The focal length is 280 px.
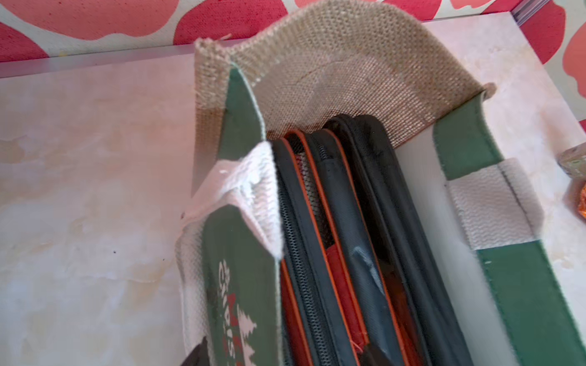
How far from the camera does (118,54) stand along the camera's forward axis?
35.8 centimetres

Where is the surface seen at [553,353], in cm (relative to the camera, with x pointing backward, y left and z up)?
(-13.4, -12.7, -7.8)

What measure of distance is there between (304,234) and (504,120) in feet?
1.723

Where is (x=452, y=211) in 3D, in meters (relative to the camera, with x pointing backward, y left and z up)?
(-0.166, -0.094, -0.016)

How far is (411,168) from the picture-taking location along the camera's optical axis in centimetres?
18.8

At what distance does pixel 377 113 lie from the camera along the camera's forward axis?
0.636 ft

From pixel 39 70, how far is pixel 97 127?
0.300 ft

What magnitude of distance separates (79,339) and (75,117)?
218 millimetres

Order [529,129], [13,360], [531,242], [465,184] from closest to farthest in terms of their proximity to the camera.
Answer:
[531,242], [465,184], [13,360], [529,129]

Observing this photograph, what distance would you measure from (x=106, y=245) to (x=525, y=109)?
70.2cm

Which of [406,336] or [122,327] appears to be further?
[122,327]

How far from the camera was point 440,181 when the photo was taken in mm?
171

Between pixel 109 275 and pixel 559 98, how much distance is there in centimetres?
81.9

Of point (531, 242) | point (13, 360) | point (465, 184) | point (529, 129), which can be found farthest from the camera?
point (529, 129)

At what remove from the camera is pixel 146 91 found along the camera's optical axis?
1.133ft

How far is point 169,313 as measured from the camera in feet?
0.904

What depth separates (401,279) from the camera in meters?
0.161

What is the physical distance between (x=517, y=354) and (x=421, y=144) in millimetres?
120

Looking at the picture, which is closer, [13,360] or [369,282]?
[369,282]

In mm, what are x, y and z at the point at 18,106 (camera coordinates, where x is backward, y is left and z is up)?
(-301, 295, 77)

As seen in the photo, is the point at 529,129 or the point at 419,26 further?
the point at 529,129

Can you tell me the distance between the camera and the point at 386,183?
7.04 inches

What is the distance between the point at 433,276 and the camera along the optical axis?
0.165 m
